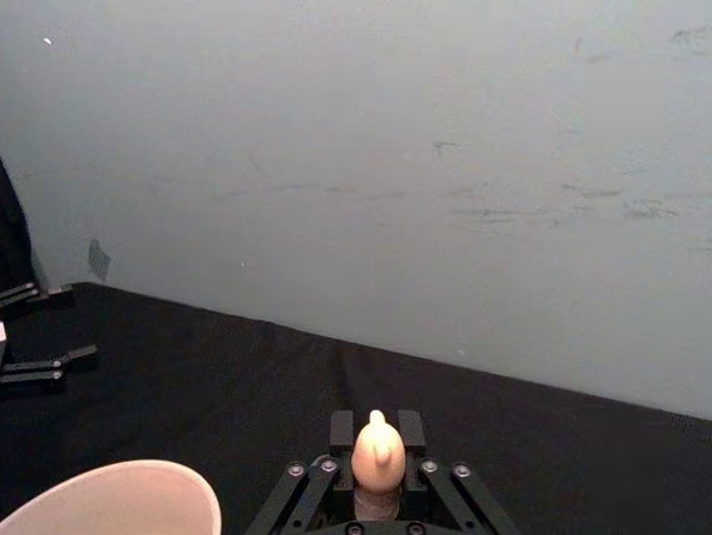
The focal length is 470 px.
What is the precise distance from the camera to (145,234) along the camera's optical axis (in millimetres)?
691

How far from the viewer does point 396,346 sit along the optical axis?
0.525 meters

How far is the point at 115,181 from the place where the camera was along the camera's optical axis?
0.683 m

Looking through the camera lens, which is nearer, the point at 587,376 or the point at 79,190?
the point at 587,376

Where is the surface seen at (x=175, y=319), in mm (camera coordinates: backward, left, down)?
(-644, 248, 72)

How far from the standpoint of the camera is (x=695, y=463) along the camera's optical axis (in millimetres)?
336

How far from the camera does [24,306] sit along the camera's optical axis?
0.372m

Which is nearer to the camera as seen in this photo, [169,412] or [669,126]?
[669,126]

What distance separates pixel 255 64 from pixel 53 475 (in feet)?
1.383

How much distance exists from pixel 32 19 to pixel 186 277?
1.337ft

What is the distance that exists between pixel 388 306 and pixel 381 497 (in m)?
0.376

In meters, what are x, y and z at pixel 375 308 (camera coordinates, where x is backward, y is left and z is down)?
(-0.520, -0.022, 0.046)

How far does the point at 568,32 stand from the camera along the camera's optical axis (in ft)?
1.114

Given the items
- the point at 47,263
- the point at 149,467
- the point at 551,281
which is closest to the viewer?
the point at 149,467

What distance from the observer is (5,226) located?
854 mm

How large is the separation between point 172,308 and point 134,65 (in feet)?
1.066

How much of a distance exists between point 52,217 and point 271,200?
0.516 meters

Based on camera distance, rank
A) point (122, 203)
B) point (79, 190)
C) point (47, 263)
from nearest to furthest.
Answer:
point (122, 203) < point (79, 190) < point (47, 263)

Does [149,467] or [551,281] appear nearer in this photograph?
[149,467]

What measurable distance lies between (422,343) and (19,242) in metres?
0.811

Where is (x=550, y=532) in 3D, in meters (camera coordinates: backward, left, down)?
(-0.307, -0.129, 0.175)

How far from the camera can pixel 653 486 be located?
32.5cm

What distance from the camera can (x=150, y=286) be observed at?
73.6cm
